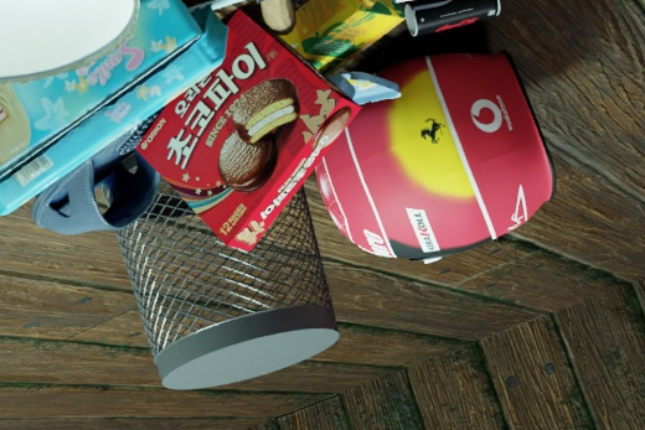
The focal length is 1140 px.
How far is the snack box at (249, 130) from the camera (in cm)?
95.4
